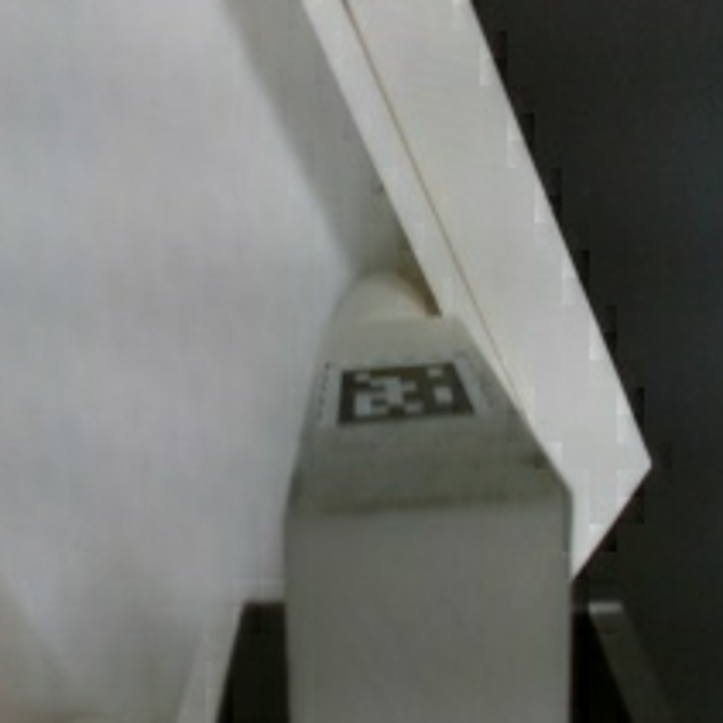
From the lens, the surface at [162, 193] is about 13.7 cm away.
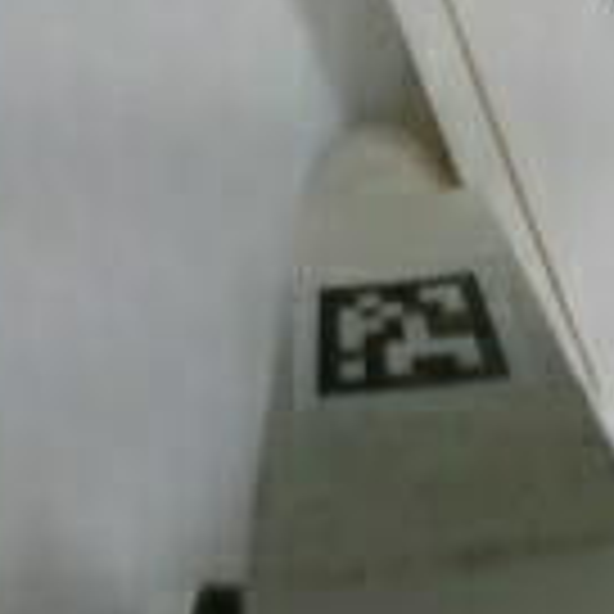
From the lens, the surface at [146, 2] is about 13.6 cm away.
